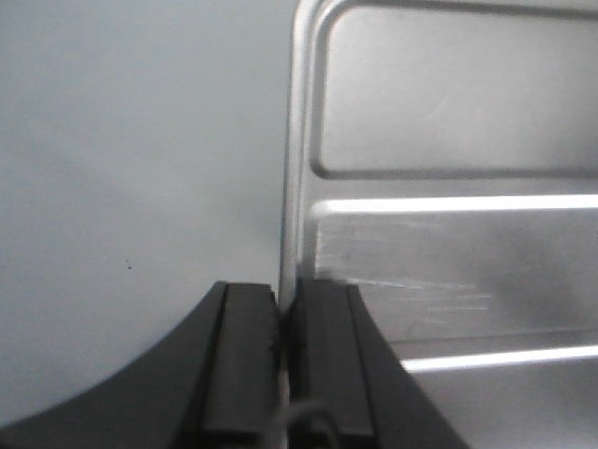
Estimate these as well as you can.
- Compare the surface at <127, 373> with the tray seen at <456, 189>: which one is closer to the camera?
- I'd say the surface at <127, 373>.
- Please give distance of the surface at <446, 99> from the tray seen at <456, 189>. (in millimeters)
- Roughly 23 mm in a straight line.
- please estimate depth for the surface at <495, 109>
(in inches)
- 5.4 in from the camera.
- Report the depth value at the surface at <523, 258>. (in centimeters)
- Estimated at 14.6 cm.
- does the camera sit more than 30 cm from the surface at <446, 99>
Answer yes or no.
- no
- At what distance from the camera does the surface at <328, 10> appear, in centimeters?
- That's 11.5 cm.
